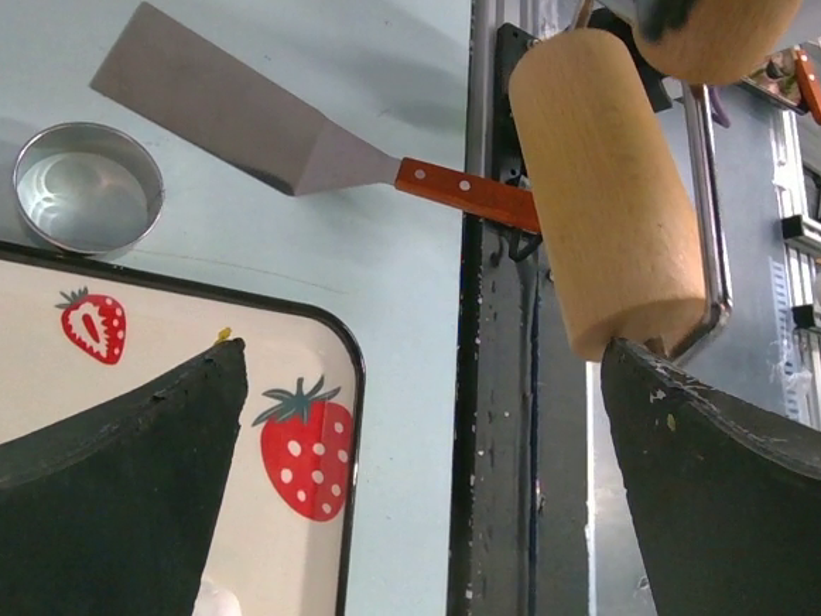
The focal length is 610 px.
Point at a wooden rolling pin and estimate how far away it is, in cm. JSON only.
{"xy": [612, 199], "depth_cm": 15.4}
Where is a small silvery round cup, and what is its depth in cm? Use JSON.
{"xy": [85, 171], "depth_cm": 33.9}
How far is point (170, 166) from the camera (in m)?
0.369
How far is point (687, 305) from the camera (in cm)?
14.0
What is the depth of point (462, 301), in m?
0.482
